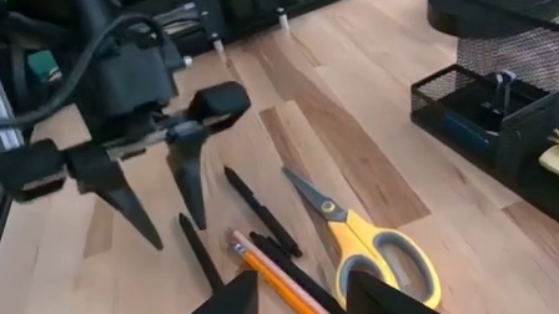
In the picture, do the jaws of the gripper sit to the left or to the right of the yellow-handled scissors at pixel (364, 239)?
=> Left
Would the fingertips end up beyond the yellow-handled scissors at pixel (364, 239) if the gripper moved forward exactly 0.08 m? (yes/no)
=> No
